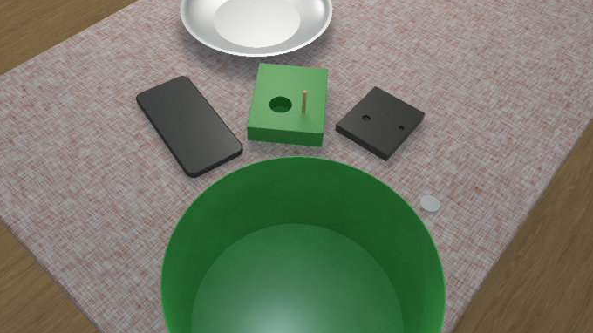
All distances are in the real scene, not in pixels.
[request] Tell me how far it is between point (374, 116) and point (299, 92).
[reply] 9.9 cm
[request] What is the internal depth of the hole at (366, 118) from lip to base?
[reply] 0.4 cm
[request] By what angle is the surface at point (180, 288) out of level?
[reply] 82°
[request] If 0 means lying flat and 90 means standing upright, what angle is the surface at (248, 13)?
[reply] 0°
